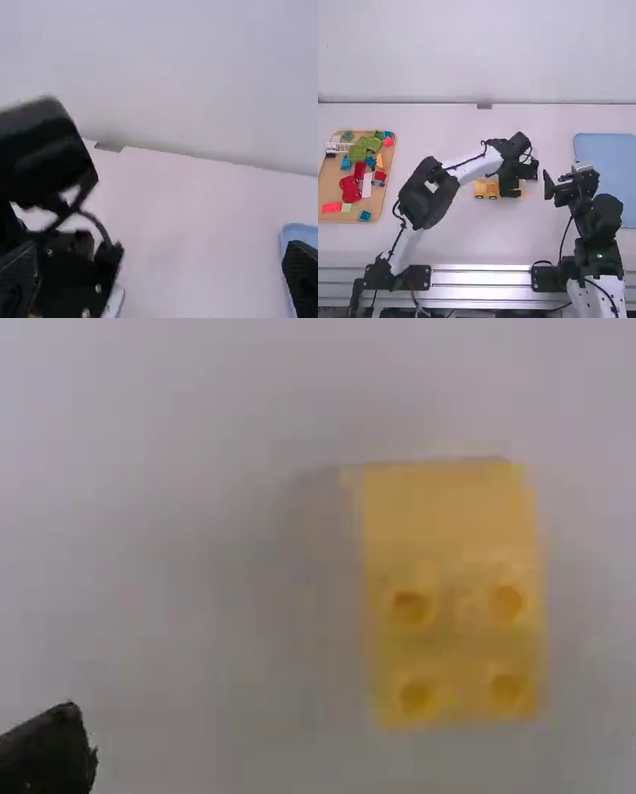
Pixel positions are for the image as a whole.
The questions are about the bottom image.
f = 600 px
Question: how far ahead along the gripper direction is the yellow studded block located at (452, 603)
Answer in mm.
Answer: 21 millimetres

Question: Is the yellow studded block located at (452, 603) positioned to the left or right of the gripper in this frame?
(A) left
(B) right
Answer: B

